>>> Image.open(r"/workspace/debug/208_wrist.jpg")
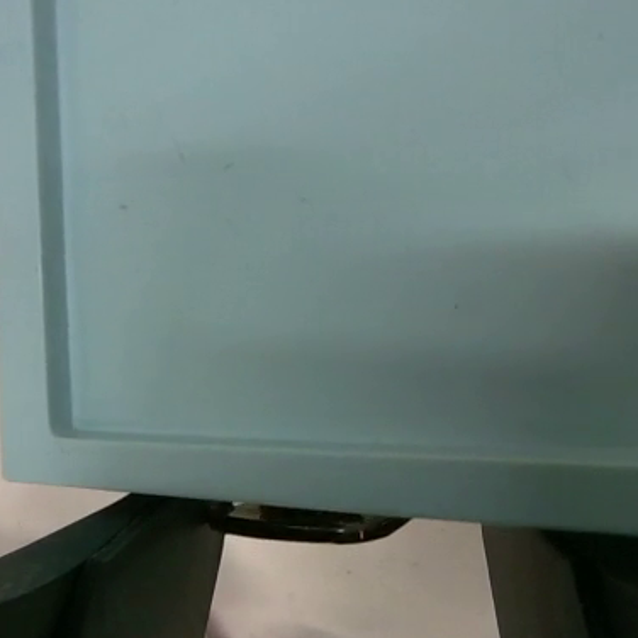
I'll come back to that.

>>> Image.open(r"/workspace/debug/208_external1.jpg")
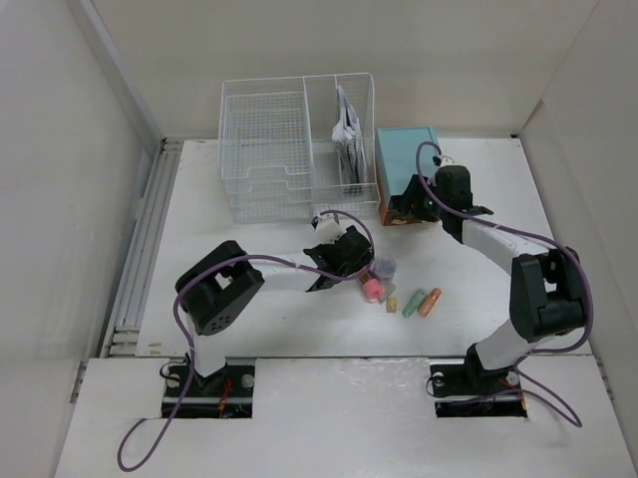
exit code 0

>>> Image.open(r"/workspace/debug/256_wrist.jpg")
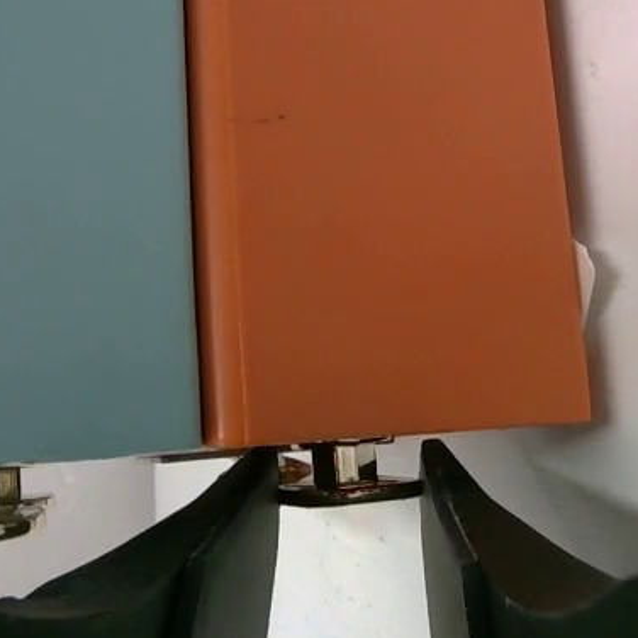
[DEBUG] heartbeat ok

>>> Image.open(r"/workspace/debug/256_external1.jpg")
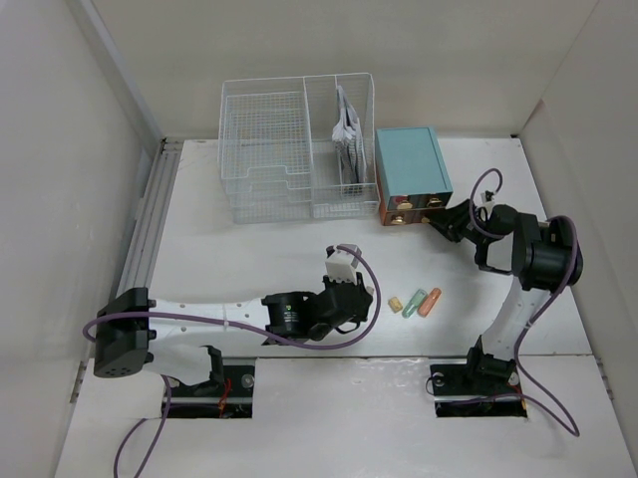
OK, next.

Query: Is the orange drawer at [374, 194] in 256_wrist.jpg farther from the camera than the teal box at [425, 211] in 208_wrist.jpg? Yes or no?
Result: yes
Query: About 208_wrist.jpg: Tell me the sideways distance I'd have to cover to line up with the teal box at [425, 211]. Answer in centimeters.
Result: right by 1.1 cm
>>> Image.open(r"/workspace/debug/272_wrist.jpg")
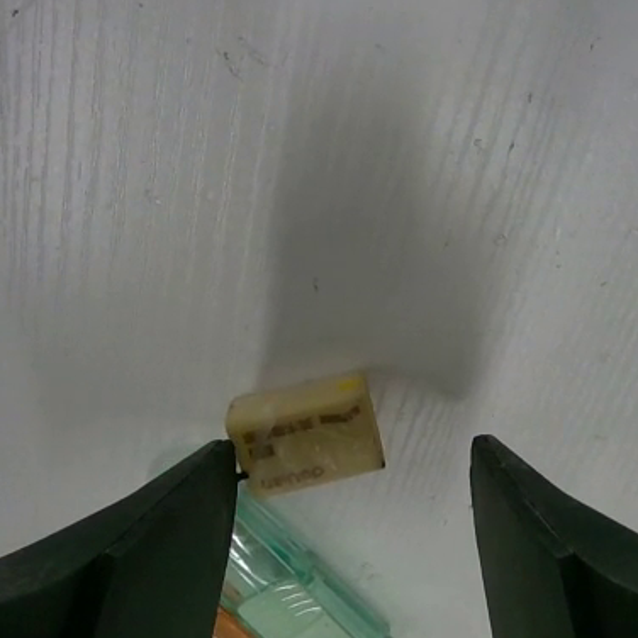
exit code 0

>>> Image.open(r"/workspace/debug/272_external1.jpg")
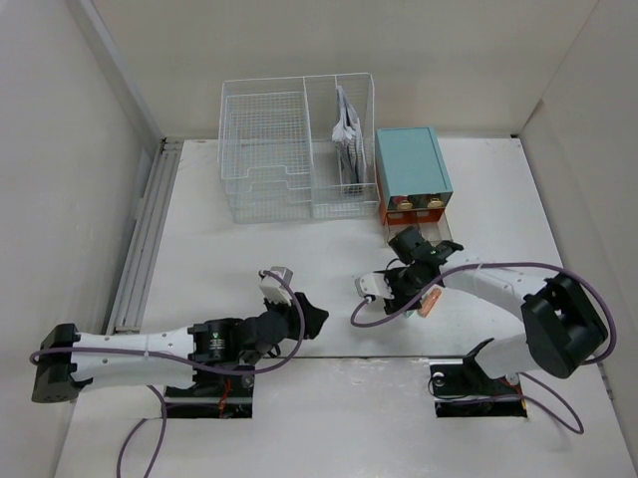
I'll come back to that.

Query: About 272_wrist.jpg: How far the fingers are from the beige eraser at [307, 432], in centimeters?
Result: 1.1 cm
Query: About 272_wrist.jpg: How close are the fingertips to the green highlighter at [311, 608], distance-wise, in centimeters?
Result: 5.1 cm
